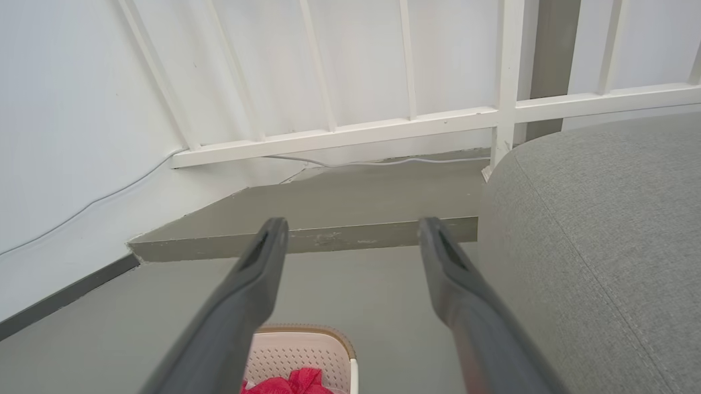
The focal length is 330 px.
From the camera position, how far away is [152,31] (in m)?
0.74

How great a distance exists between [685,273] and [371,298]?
506 mm

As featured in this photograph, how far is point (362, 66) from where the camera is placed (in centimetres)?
93.1

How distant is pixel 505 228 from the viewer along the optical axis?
39.9 cm

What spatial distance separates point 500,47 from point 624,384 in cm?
63.9

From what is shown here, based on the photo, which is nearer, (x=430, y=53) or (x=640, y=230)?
(x=640, y=230)

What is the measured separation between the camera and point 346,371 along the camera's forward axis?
456mm

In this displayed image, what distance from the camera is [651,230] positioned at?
257mm

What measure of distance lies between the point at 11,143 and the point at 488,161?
1125 mm

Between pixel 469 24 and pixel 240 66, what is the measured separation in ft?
1.93

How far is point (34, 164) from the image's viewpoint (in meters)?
0.69

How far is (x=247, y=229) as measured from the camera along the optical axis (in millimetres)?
829

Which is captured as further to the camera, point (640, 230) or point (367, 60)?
point (367, 60)

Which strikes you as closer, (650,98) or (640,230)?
(640,230)

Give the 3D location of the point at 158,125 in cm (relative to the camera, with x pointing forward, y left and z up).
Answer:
(81.9, 48.9, 18.4)

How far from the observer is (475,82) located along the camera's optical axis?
0.92 m

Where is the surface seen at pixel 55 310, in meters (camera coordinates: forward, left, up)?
(0.806, 0.771, -0.298)

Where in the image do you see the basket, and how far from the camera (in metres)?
[308,352], 0.492 metres
